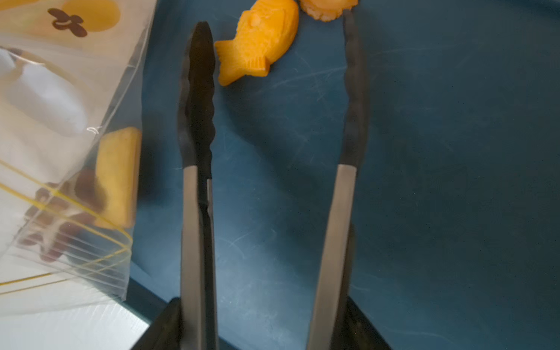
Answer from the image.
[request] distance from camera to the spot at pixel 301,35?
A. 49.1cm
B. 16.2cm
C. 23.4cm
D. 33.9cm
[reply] B
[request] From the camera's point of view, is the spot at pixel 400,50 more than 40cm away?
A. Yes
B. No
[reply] B
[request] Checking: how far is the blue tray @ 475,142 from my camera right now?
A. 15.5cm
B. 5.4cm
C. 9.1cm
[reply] A
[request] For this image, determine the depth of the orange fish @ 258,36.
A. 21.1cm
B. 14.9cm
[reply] B
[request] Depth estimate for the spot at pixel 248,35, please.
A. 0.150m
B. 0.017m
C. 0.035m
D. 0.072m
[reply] A
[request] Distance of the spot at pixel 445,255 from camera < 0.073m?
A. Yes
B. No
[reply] B
